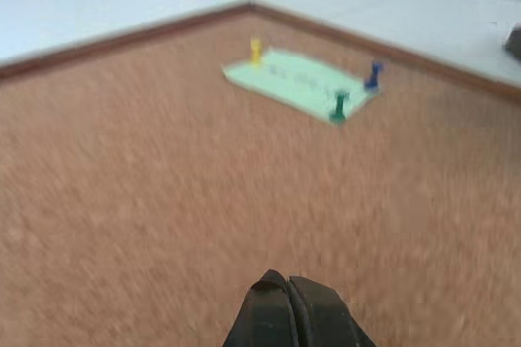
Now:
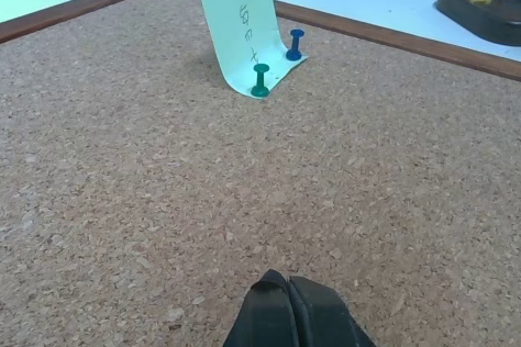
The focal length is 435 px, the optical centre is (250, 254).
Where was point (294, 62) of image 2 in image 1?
[371, 93]
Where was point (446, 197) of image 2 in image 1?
[511, 231]
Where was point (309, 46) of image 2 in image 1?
[387, 80]
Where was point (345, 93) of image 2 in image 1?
[418, 126]
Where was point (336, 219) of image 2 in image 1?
[404, 241]
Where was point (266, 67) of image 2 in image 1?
[346, 96]
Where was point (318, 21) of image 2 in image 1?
[396, 58]
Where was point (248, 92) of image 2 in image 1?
[327, 118]
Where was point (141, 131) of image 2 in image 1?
[227, 144]
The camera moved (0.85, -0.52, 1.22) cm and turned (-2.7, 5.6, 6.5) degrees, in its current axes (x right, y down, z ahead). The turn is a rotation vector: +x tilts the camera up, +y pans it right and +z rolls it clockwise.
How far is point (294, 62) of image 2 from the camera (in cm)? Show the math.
Same point in image 1: (371, 93)
Lens distortion: small
With the camera's turn undone = (371, 93) rotated by (2.7, -5.6, -6.5) degrees = (308, 62)
Shift in x = 308 - 294 = 14 px
Pixels from centre = 308 - 250 = 58 px
Depth = (focal length * move right - pixels from centre * move ahead) / shift = (435 * 0.85 - 58 * 1.22) / 14 = (369.75 - 70.76) / 14 = 298.99 / 14 = 21.4 cm
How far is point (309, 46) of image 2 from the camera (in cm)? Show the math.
Same point in image 1: (387, 80)
Lens distortion: small
With the camera's turn undone = (387, 80) rotated by (2.7, -5.6, -6.5) degrees = (322, 48)
Shift in x = 322 - 309 = 13 px
Pixels from centre = 322 - 250 = 72 px
Depth = (focal length * move right - pixels from centre * move ahead) / shift = (435 * 0.85 - 72 * 1.22) / 13 = (369.75 - 87.84) / 13 = 281.91 / 13 = 21.7 cm
